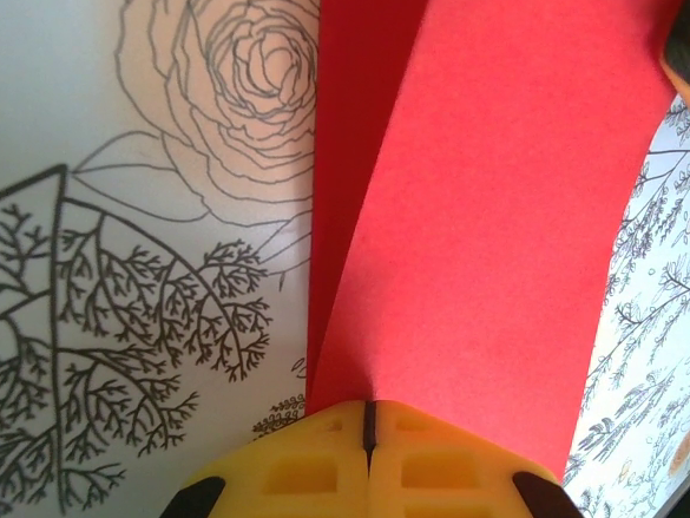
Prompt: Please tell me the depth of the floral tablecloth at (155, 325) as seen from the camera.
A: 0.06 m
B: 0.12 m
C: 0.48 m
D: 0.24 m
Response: A

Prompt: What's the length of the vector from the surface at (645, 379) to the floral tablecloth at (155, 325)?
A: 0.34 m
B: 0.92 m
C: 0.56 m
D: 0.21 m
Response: D

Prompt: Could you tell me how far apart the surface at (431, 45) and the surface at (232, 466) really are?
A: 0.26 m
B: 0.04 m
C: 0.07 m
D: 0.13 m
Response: C

